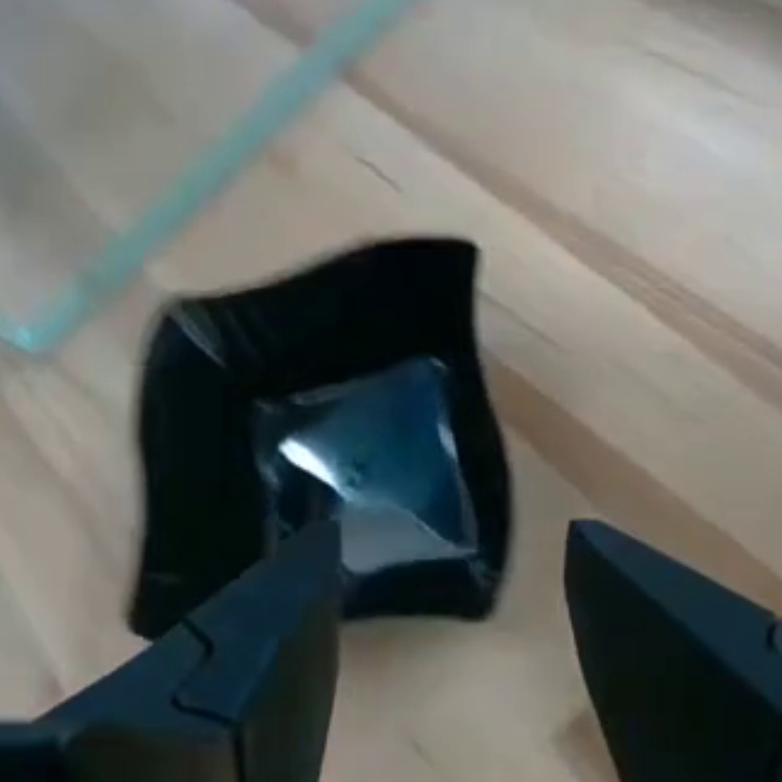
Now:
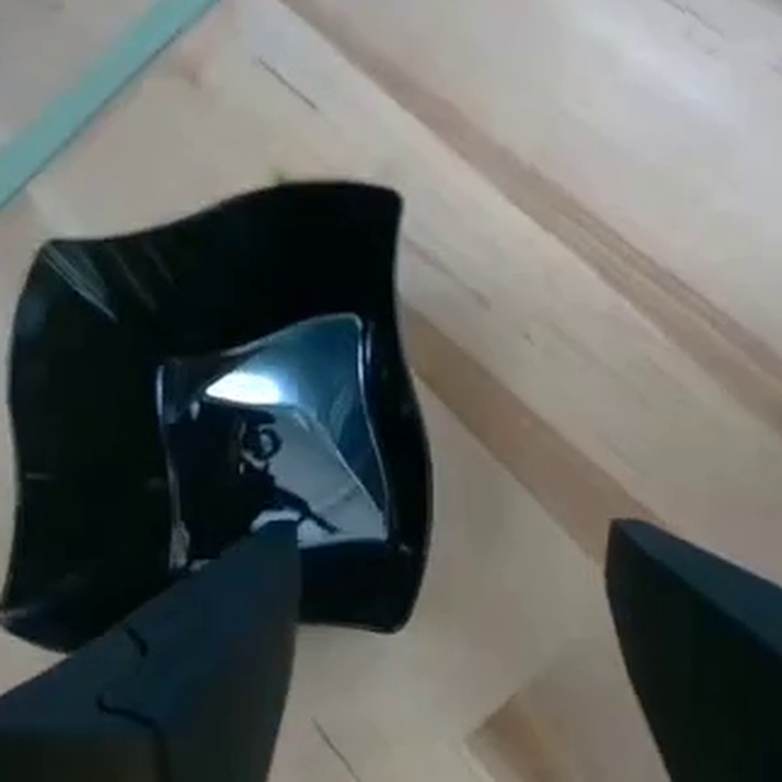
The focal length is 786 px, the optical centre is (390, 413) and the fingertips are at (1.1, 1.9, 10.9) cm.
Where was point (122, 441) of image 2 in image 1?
[225, 472]
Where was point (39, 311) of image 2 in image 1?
[163, 357]
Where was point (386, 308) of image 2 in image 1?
[466, 350]
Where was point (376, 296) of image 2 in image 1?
[456, 338]
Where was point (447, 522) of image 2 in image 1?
[530, 542]
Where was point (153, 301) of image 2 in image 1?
[257, 351]
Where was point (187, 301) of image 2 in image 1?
[287, 350]
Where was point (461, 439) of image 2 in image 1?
[542, 470]
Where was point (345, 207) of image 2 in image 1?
[427, 261]
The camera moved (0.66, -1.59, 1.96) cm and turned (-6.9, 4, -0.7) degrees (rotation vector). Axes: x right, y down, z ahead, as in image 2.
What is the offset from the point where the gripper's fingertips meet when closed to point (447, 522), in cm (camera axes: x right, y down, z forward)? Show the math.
Same point in image 1: (530, 542)
Lens distortion: small
With the camera's turn undone = (530, 542) rotated by (6.9, -4, 0.7) degrees = (472, 447)
Disparity in y = 447 - 522 = -75 px
Pixels from centre = 447 - 413 = 34 px
Depth = (focal length · move down - pixels from centre · move ahead) / disparity = (786 · (-1.59) - 34 · 1.96) / (-75) = (-1249.74 - 66.64) / (-75) = -1316.38 / (-75) = 17.6 cm
Right of the camera = (x - centre x) · depth / focal length = (447 - 390) · 17.6 / 786 = 1.3 cm
Down from the camera = (y - centre y) · depth / focal length = (522 - 413) · 17.6 / 786 = 2.4 cm
From the fingertips = (right, down, depth) - fingertips = (1.3, 2.4, 17.6) - (1.1, 1.9, 10.9) = (0.2, 0.5, 6.7) cm
If I closed now, would that point be between the fingertips? no
